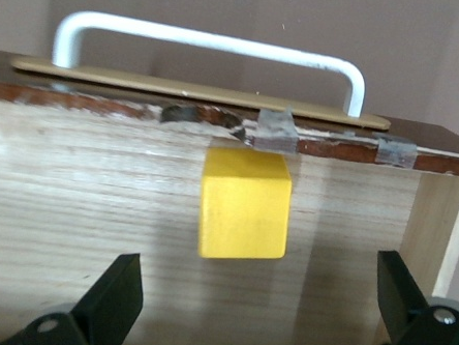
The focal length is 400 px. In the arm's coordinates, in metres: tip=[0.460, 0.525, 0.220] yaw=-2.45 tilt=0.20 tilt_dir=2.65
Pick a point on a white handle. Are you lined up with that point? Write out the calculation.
White handle: at (211, 44)
Going straight down, the gripper lands at: (258, 199)
Offset right in the image: about -0.022 m
Offset up in the image: about 0.079 m
Image right, in the arm's axes = (cos(yaw), sin(yaw)) = (cos(-2.45), sin(-2.45)) = (-0.770, -0.638)
Image up, in the arm's axes = (-sin(yaw), cos(yaw)) = (0.638, -0.770)
Move = offset right * image right + offset up * image up = -0.022 * (-0.770, -0.638) + 0.079 * (0.638, -0.770) = (0.067, -0.047) m
Target = tip + move = (0.460, 0.525) + (0.067, -0.047) = (0.527, 0.478) m
Distance to move = sqrt(0.067^2 + (-0.047)^2) = 0.082 m
Lined up (within 0.02 m)? 0.082 >= 0.02, so no
